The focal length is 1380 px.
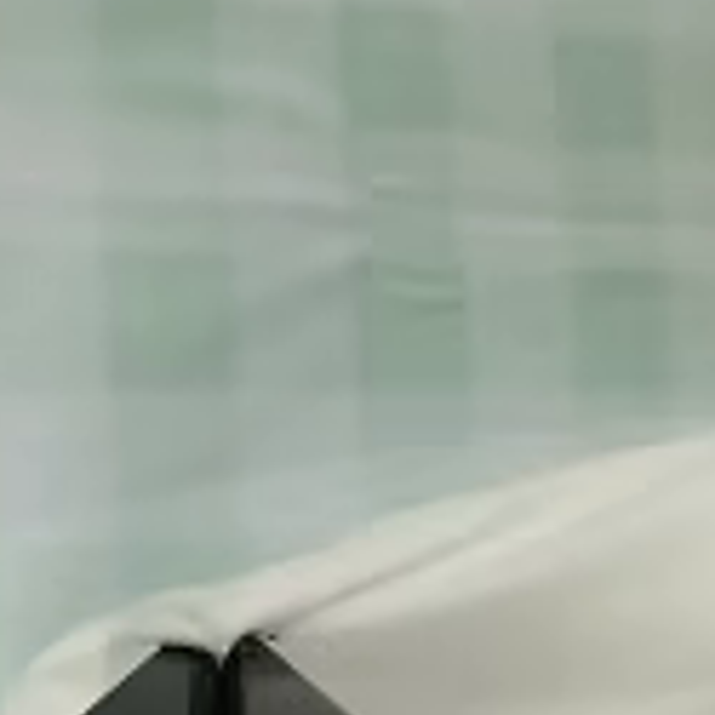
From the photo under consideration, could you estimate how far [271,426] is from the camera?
0.389 metres

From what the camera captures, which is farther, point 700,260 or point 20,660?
point 700,260

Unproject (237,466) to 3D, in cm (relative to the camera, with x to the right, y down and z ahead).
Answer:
(-3.3, 3.0, 38.2)

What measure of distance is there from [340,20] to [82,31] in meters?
0.081

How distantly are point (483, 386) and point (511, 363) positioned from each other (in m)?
0.013

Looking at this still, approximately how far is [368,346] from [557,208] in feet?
0.276

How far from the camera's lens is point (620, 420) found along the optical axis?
1.451 feet

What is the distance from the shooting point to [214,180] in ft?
1.291

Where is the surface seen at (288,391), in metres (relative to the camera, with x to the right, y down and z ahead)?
(-0.020, 0.010, 0.393)

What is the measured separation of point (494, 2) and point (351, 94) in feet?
0.212

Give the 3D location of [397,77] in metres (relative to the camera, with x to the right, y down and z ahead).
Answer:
(0.012, -0.085, 0.429)

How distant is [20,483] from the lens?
35.2 cm

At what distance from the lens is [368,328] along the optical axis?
0.409m

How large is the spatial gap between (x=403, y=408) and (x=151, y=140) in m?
0.106

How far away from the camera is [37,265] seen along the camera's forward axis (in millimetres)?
365

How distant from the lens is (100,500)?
362 mm

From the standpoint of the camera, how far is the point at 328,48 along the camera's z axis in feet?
1.373

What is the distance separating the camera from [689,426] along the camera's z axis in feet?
1.500

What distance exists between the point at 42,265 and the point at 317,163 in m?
0.091
